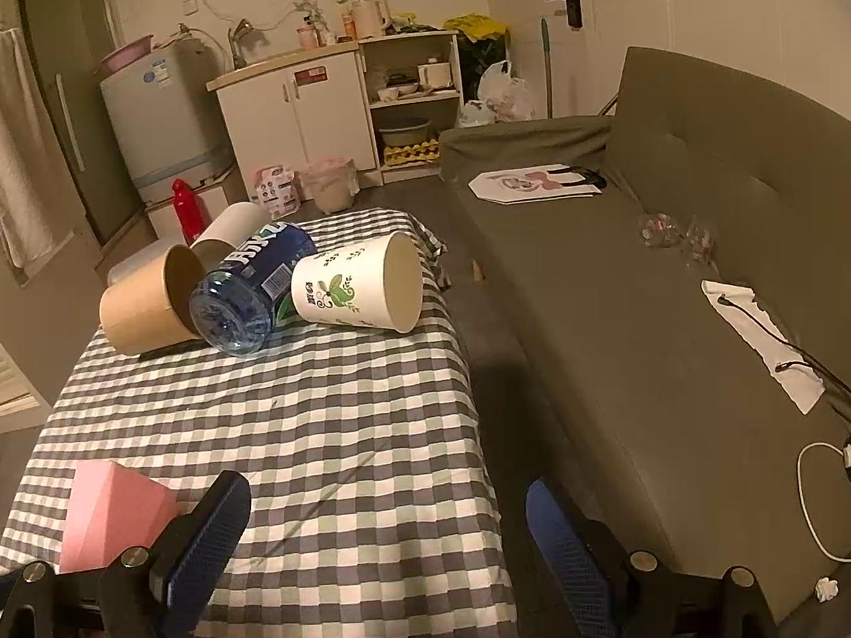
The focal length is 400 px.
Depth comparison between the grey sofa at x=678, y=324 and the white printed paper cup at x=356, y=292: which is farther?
the grey sofa
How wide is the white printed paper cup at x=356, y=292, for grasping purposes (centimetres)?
5.8 cm
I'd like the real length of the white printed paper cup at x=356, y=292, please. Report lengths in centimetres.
9.5 cm
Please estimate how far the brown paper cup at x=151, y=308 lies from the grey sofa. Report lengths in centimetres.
71.0 cm
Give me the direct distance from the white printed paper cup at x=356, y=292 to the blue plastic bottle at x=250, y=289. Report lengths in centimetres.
8.0 cm
